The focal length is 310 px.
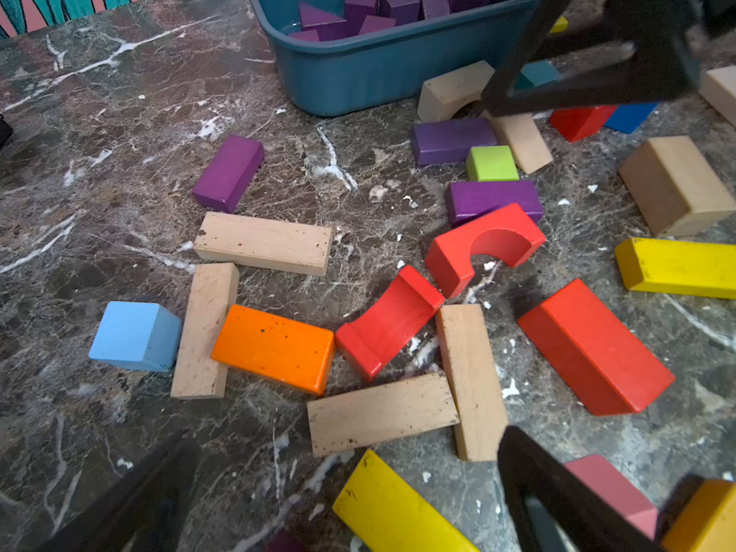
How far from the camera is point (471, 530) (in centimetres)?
15.6

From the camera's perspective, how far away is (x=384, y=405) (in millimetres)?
162

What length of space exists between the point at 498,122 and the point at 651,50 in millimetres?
146

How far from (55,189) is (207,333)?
0.625 feet

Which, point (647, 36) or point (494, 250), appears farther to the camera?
point (494, 250)

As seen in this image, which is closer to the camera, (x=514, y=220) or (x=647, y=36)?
(x=647, y=36)

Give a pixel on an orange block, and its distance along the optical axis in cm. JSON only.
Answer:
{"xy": [275, 346], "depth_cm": 15.7}

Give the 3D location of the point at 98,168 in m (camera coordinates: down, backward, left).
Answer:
(-0.083, -0.237, 0.223)

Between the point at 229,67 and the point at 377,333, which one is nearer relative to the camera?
the point at 377,333

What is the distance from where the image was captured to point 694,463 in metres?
0.174

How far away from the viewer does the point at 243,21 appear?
0.327m

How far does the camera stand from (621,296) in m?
0.211

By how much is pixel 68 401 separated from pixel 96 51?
0.337 m

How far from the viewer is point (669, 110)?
0.935 feet

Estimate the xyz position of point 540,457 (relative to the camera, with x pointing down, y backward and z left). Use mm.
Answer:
(43, -83, -43)

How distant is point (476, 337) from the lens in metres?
0.180

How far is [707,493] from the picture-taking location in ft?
0.539

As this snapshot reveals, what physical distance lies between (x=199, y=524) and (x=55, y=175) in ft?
0.888

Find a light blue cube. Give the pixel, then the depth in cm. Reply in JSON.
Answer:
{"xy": [134, 335], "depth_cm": 15.5}
